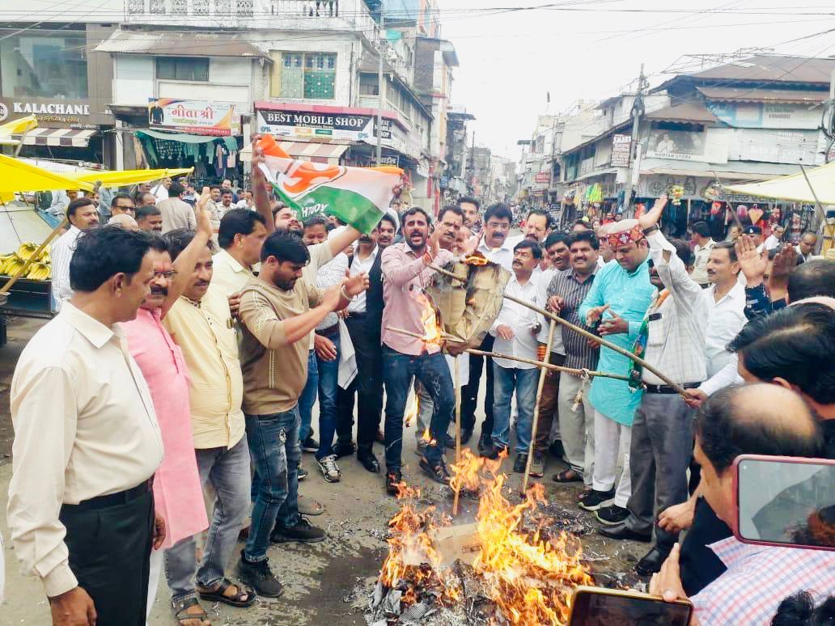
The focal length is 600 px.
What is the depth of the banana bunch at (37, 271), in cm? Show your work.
Opposite edges: (24, 274), (50, 274)
Real span ≈ 37.3 cm
Span in the image = 50 − 24 = 26 px
Depth = focal length × real span ÷ span in the image = 600 × 37.3 ÷ 26 = 860.8 cm
